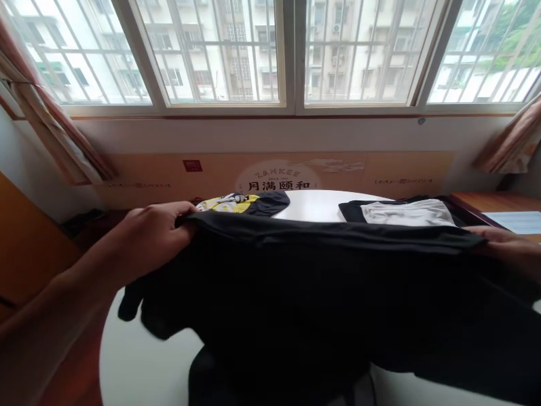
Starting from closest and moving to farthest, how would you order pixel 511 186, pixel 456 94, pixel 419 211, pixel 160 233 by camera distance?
pixel 160 233 < pixel 419 211 < pixel 511 186 < pixel 456 94

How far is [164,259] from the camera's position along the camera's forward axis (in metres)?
0.232

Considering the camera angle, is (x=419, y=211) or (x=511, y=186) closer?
(x=419, y=211)

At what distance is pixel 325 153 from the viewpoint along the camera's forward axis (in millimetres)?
1374

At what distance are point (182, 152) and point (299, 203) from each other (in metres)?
0.848

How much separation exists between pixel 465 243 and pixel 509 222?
47.88 inches

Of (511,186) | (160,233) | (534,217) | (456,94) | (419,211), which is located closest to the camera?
(160,233)

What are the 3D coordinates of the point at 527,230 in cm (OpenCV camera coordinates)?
(115.6, 16.3, 85.4)

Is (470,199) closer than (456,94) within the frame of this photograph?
Yes

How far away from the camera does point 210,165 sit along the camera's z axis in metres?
1.446

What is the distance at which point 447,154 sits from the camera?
1310mm

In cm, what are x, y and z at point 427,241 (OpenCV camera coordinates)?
(15.6, 5.0, 19.9)

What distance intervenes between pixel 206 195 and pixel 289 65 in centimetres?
116.3

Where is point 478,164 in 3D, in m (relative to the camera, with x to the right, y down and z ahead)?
(1.389, -0.344, 1.304)

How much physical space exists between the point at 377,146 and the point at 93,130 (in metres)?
1.669

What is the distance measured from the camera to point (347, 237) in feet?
0.746

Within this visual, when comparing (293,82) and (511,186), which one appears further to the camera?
(511,186)

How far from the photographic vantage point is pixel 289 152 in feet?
4.515

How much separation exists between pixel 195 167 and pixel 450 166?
1700 mm

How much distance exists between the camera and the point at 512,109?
3.742 ft

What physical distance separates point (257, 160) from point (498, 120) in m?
1.504

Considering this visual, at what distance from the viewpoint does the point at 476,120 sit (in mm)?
1182

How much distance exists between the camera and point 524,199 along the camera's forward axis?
1144 mm
